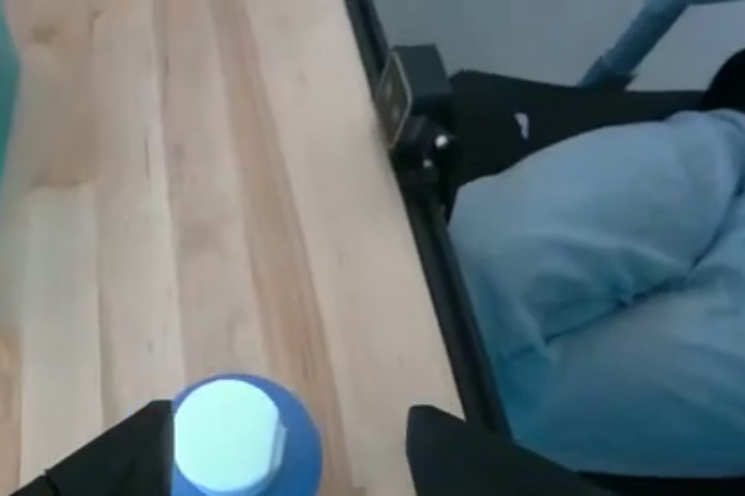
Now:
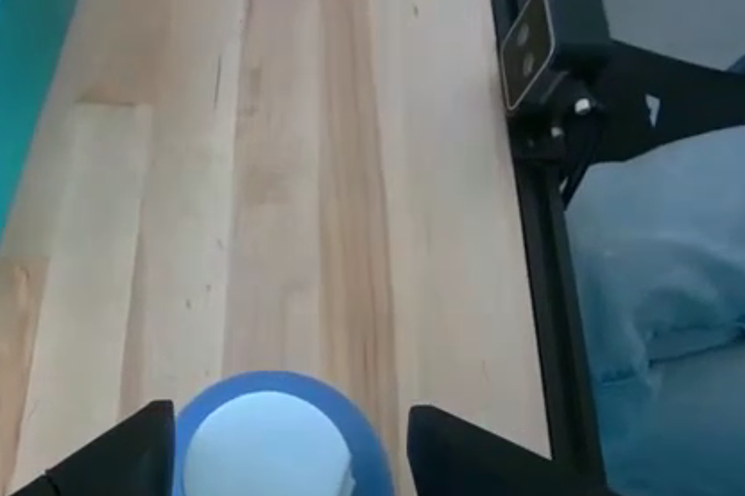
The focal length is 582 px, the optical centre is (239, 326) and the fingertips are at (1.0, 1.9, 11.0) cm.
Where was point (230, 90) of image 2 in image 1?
[158, 161]
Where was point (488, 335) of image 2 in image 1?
[401, 334]
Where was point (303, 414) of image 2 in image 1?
[248, 394]
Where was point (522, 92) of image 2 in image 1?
[395, 134]
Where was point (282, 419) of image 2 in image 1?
[234, 398]
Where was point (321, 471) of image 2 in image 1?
[264, 425]
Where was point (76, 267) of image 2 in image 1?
[47, 330]
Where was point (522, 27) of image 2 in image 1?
[386, 83]
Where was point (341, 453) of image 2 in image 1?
[275, 412]
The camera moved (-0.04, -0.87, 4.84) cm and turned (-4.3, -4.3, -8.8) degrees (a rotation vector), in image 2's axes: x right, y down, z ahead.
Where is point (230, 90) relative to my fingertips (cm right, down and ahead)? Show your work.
Same point in image 1: (158, 161)
Lens distortion: small
Corrected for the turn = (158, 161) rotated by (4.3, 4.3, 8.8) degrees = (231, 107)
Disparity in y = 107 − 90 = 17 px
Pixels from centre = 107 − 326 = -219 px
Depth = (focal length × move down − pixels from centre × move ahead) ÷ disparity = (582 × (-0.87) − (-219) × 4.84) ÷ 17 = (-506.34 − (-1059.96)) ÷ 17 = 553.62 ÷ 17 = 32.6 cm
Right of the camera = (x − centre x) × depth ÷ focal length = (230 − 239) × 32.6 ÷ 582 = -0.5 cm
Down from the camera = (y − centre y) × depth ÷ focal length = (90 − 326) × 32.6 ÷ 582 = -13.2 cm
Offset = (right, down, depth) − fingertips = (-0.5, -13.2, 32.6) − (1.0, 1.9, 11.0) = (-1.5, -15.1, 21.6) cm
Between the fingers? no
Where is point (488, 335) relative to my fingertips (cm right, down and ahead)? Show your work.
Same point in image 1: (401, 334)
Lens distortion: small
Corrected for the turn = (401, 334) rotated by (4.3, 4.3, 8.8) degrees = (449, 319)
Disparity in x = 449 − 488 = -39 px
Pixels from centre = 449 − 239 = 210 px
Depth = (focal length × move right − pixels from centre × move ahead) ÷ disparity = (582 × (-0.04) − 210 × 4.84) ÷ (-39) = (-23.28 − 1016.4) ÷ (-39) = -1039.68 ÷ (-39) = 26.7 cm
Right of the camera = (x − centre x) × depth ÷ focal length = (488 − 239) × 26.7 ÷ 582 = 11.4 cm
Down from the camera = (y − centre y) × depth ÷ focal length = (335 − 326) × 26.7 ÷ 582 = 0.4 cm
Offset = (right, down, depth) − fingertips = (11.4, 0.4, 26.7) − (1.0, 1.9, 11.0) = (10.4, -1.5, 15.7) cm
Between the fingers? no
